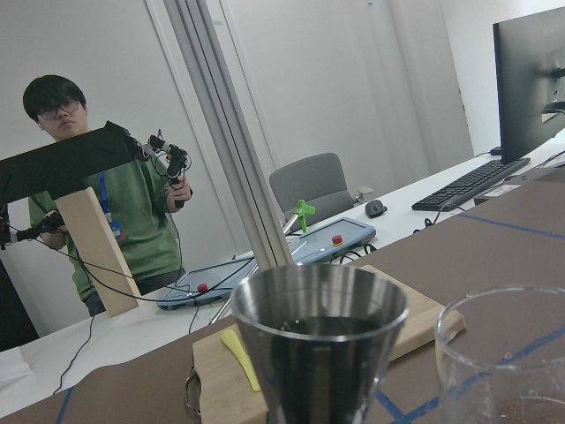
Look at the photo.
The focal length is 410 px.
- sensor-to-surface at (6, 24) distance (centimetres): 217
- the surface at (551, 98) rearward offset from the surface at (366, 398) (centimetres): 86
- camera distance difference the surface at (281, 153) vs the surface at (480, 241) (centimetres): 196
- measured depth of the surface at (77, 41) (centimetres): 228
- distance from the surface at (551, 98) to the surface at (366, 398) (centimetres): 114
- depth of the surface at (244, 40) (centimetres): 252
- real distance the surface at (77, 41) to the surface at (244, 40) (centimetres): 94
